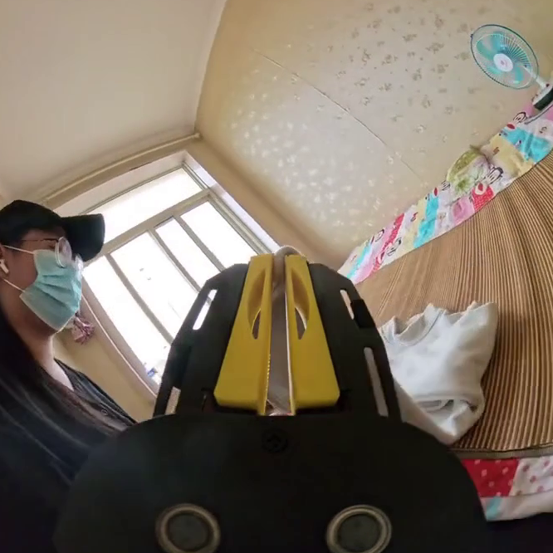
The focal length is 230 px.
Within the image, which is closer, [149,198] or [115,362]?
[115,362]

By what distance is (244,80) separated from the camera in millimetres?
1818

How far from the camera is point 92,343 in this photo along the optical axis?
68.16 inches

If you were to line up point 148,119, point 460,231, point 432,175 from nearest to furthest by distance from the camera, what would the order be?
point 460,231 → point 432,175 → point 148,119

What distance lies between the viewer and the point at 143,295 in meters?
2.217

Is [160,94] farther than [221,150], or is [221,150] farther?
[221,150]

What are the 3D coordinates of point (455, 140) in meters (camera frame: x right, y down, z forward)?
(1.242, -0.909, 1.140)

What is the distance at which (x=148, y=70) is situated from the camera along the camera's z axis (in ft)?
5.096

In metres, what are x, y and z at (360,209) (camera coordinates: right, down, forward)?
(0.785, -0.612, 2.009)

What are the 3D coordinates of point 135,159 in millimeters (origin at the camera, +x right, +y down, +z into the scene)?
(-1750, -1434, 2324)

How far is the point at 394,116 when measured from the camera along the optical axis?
1.316 meters

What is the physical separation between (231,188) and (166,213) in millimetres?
863

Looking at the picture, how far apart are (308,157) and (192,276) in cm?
175.6

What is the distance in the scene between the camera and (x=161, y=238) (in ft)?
8.216

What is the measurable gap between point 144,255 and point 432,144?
2.941 m

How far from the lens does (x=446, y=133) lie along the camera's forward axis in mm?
1151

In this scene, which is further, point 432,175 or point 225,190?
point 225,190

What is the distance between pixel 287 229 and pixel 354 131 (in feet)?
4.537

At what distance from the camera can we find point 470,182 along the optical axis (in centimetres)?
93.3

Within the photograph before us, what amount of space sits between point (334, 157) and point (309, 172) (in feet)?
1.063

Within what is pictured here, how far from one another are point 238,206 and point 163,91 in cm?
165.4

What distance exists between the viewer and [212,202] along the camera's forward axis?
2.844 metres

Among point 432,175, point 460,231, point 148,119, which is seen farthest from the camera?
point 148,119
